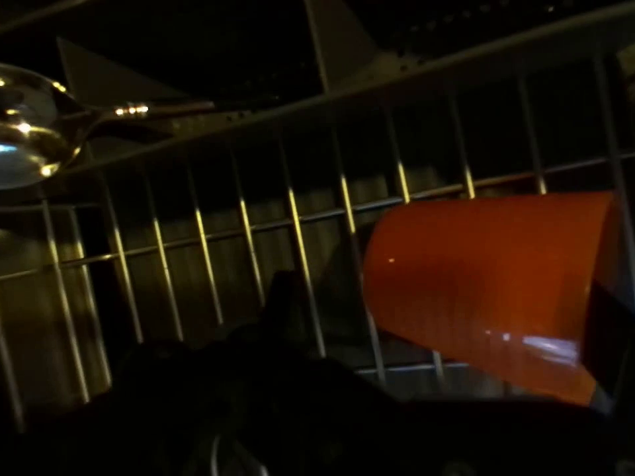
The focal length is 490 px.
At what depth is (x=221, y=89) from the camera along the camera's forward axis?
252mm

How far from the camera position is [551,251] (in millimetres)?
154

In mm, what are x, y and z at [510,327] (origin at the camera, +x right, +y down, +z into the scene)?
(65, 30, 160)

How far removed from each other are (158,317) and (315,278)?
0.345 ft

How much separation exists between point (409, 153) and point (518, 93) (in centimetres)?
5.5

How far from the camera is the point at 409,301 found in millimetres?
187

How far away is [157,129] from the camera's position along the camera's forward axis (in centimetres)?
19.1

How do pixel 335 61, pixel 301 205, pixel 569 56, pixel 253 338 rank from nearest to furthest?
1. pixel 253 338
2. pixel 335 61
3. pixel 569 56
4. pixel 301 205

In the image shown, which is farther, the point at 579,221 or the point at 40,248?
the point at 40,248

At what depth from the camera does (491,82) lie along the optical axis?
20.8 cm

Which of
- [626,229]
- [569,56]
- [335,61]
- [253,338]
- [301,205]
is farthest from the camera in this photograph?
[301,205]

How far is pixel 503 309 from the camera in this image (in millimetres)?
161

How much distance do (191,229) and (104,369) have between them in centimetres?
10.2

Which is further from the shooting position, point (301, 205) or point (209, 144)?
point (301, 205)

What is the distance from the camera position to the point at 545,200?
16.7cm

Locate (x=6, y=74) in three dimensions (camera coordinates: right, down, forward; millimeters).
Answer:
(-96, -51, 155)

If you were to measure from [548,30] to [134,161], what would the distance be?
14.0cm

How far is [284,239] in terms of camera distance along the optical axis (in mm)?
267

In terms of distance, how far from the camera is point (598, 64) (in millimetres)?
202

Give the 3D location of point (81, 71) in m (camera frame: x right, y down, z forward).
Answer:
(-0.084, -0.059, 0.176)

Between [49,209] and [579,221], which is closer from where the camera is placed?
[579,221]

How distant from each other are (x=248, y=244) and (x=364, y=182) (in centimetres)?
7.5

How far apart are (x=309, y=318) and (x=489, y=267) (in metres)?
0.124
